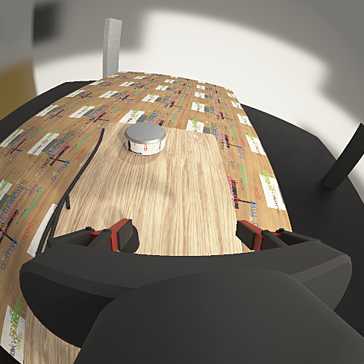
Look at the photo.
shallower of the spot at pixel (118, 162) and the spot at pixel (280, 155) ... the spot at pixel (118, 162)
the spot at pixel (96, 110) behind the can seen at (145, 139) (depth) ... 13.4 cm
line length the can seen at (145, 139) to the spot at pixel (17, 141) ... 39.4 cm
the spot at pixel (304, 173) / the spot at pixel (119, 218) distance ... 289.8 cm
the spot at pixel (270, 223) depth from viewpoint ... 24.7 cm
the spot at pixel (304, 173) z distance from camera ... 216.1 cm
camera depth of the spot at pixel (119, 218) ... 21.0 cm
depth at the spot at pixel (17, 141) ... 27.4 cm
